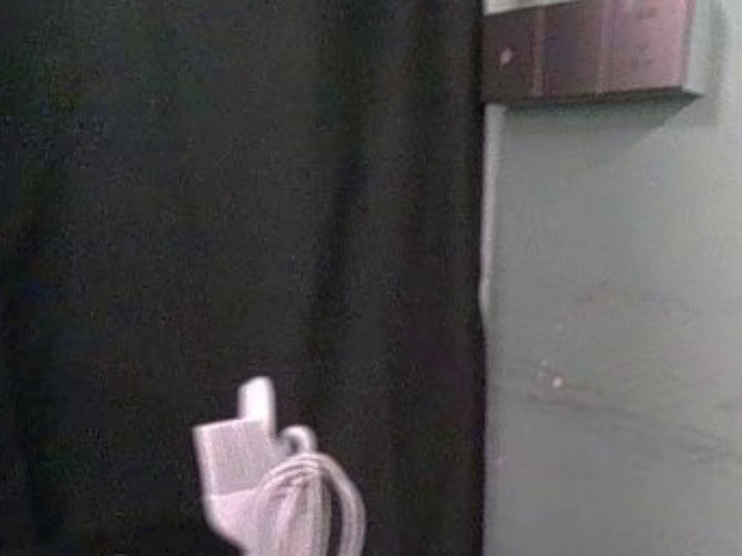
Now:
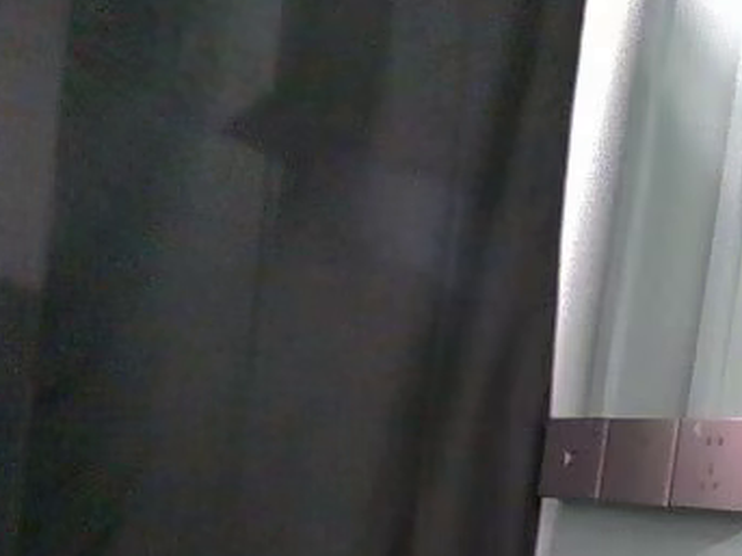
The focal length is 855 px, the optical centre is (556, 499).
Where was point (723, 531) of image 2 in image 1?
[661, 114]
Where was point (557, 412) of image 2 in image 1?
[492, 6]
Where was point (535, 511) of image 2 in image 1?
[480, 119]
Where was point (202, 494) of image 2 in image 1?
[143, 117]
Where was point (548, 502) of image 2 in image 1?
[492, 110]
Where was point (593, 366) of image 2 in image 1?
out of view
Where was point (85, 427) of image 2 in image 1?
[5, 44]
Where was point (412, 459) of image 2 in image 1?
[349, 70]
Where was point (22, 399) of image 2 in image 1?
out of view
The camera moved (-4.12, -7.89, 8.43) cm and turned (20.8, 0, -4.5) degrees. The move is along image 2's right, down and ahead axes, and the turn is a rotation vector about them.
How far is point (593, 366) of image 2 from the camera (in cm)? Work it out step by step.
In image 1: out of view, so can't triangulate
Depth by eye ≈ 94.2 cm
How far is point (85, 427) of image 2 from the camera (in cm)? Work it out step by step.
In image 1: (5, 44)
Lens distortion: too large to triangulate
Depth by eye ≈ 71.5 cm
